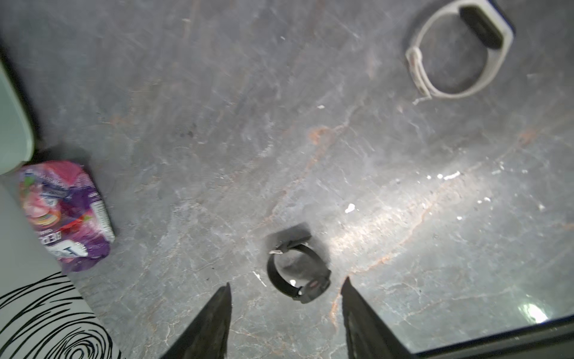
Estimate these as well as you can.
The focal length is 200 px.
<question>To reach the white watch near (459, 49), which is stationary, would the black watch near (298, 273) move closer to the camera or farther from the camera?</question>
<answer>closer</answer>
<question>Is a rightward move of the black watch near (298, 273) required to bring it in line with the stationary gripper? Answer yes or no.</question>
<answer>No.</answer>
<question>Tell me if the white watch near (459, 49) is on the right or left side of the gripper as shown in the photo.</question>
<answer>right</answer>
